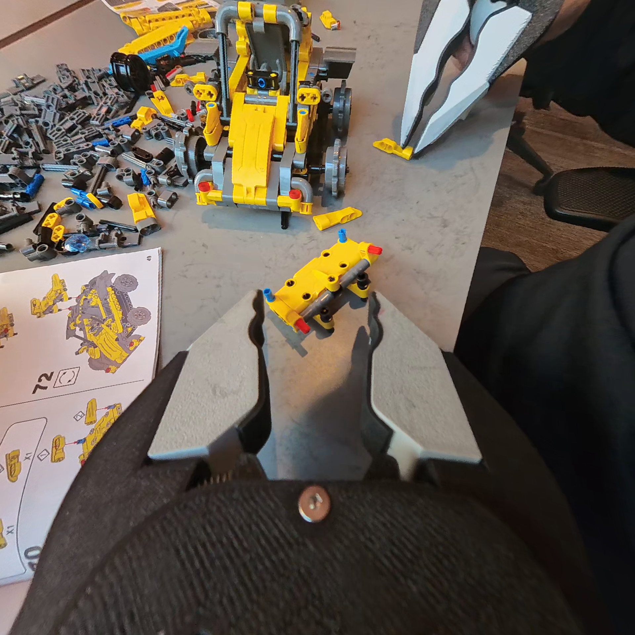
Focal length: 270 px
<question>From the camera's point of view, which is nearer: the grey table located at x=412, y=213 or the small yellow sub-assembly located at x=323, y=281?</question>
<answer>the small yellow sub-assembly</answer>
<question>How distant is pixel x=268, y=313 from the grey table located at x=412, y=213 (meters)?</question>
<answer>0.144 m</answer>
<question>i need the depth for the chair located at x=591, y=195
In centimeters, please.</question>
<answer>28.3 cm</answer>
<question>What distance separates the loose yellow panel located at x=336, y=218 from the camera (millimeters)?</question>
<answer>210 mm</answer>
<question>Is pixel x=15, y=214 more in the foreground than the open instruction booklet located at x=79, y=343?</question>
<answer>nope</answer>
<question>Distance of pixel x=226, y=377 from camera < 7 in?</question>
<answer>yep</answer>
